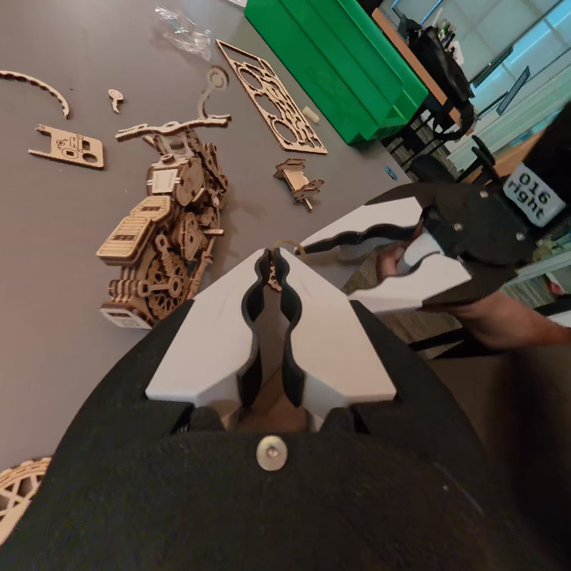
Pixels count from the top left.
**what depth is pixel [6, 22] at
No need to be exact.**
15 centimetres

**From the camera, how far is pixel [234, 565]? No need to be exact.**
4 centimetres

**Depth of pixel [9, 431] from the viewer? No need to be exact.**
9 centimetres

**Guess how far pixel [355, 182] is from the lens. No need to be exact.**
36 centimetres

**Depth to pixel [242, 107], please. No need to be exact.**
27 centimetres

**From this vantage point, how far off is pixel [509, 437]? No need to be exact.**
18 centimetres

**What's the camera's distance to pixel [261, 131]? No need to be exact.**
27 centimetres

